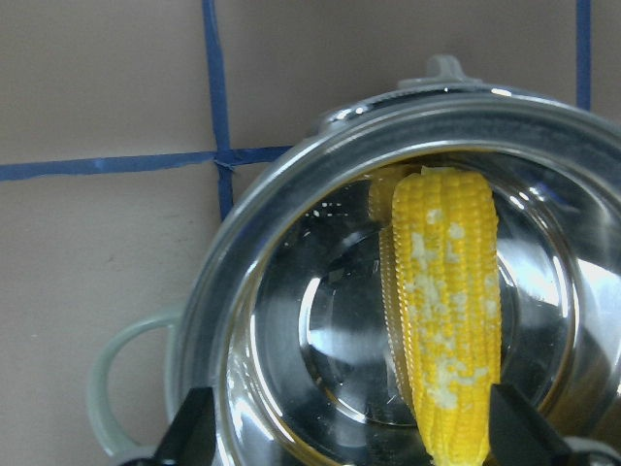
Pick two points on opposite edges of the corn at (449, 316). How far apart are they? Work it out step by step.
Actual size: about 4.9 cm
Opposite edges: (401, 318), (500, 315)
Size in the image = sqrt((500 - 401)^2 + (318 - 315)^2) = 99 px
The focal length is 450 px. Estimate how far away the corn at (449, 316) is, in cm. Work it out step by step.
Depth = focal length * actual size / size in the image = 450 * 4.9 / 99 = 22.3 cm
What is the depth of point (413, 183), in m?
0.220
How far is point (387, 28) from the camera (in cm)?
30.3
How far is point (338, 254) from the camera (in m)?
0.273
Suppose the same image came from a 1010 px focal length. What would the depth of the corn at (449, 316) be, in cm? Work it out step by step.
Depth = focal length * actual size / size in the image = 1010 * 4.9 / 99 = 50.0 cm
